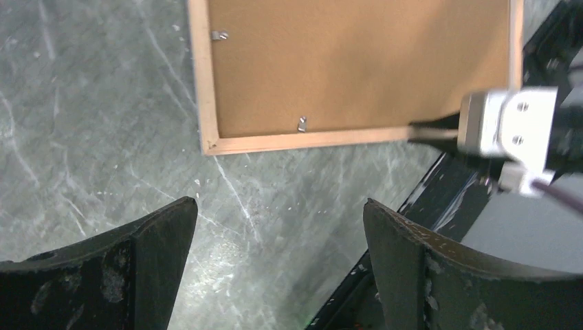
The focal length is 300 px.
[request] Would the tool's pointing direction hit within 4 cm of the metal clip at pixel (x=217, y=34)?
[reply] No.
